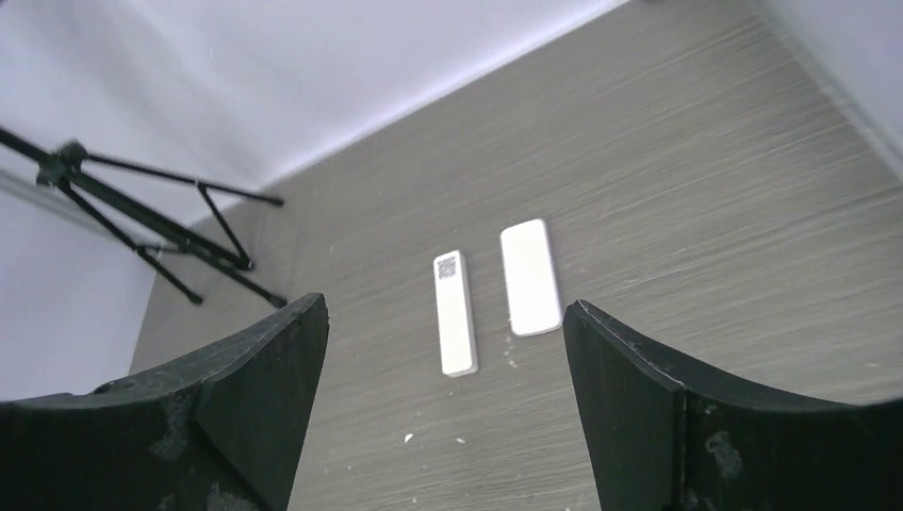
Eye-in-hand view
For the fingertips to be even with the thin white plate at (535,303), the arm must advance 18.8 cm.
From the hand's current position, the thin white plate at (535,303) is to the right.
